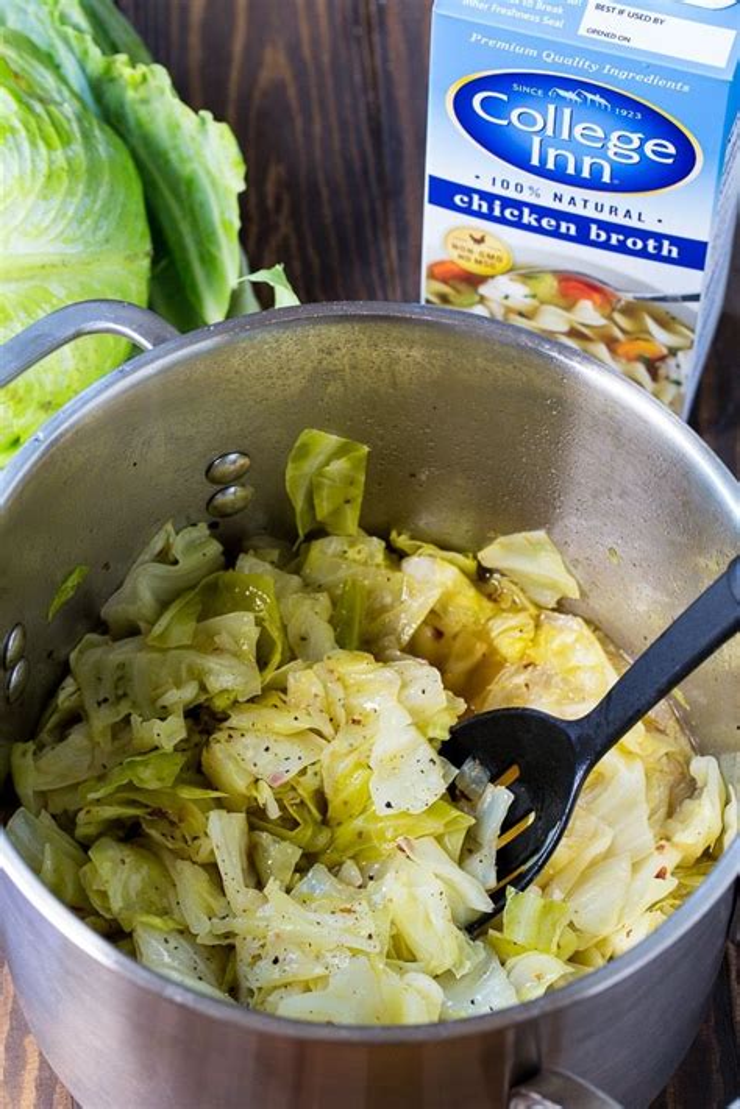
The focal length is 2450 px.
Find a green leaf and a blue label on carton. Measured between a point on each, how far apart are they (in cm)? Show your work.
Green leaf: pixel (327, 482), depth ~ 83.0 cm
Blue label on carton: pixel (573, 130), depth ~ 84.4 cm
Offset across the image ~ 14.9 cm
Depth offset = 84.4 - 83.0 = 1.4 cm
Straight-line distance = sqrt(offset across the image**2 + depth offset**2) = sqrt(14.9**2 + 1.4**2) = 15.0 cm
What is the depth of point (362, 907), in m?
0.743
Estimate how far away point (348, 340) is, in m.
0.793
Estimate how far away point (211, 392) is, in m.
0.791
